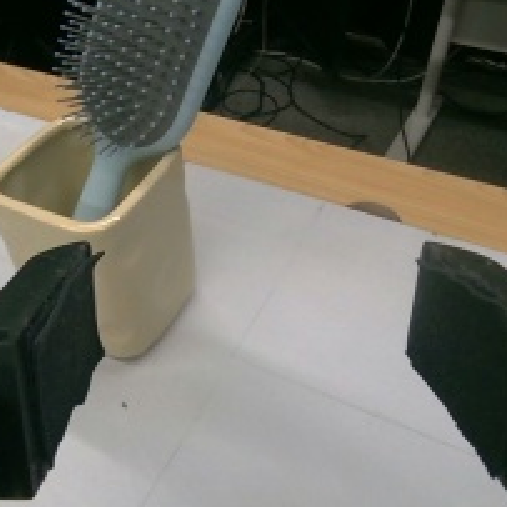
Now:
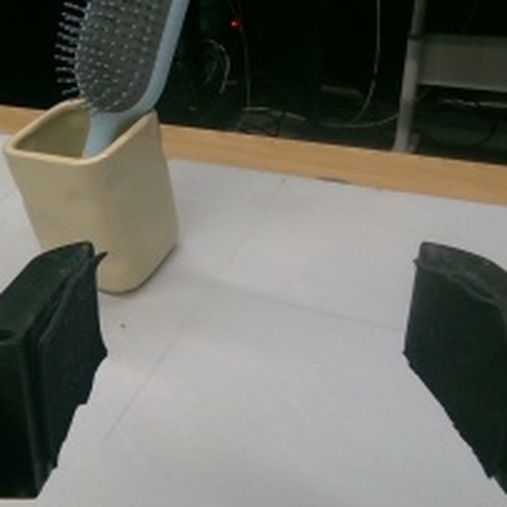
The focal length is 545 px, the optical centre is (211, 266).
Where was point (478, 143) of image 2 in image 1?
[504, 112]
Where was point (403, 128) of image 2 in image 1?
[427, 93]
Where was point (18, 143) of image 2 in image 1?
[2, 180]
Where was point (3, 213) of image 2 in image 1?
out of view
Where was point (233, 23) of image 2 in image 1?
out of view
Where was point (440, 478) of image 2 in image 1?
out of view
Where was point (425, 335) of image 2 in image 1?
on the gripper
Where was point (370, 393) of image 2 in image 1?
out of view
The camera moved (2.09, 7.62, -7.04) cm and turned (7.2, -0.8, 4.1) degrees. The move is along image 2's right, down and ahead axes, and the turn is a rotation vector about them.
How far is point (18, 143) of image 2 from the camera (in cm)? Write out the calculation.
Same point in image 1: (2, 180)
Lens distortion: small
Corrected for the turn = (2, 180) rotated by (-7.2, 0.8, -4.1) degrees = (10, 264)
Shift in y = 264 − 143 = 121 px
Pixels from centre = 264 − 266 = -2 px
Depth = (focal length × move down − pixels from centre × move ahead) ÷ shift = (545 × 7.62 − (-2) × (-7.04)) ÷ 121 = (4152.9 − 14.08) ÷ 121 = 4138.82 ÷ 121 = 34.2 cm
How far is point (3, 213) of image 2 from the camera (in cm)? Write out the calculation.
Same point in image 1: out of view, so can't triangulate
Estimated depth ≈ 48.3 cm
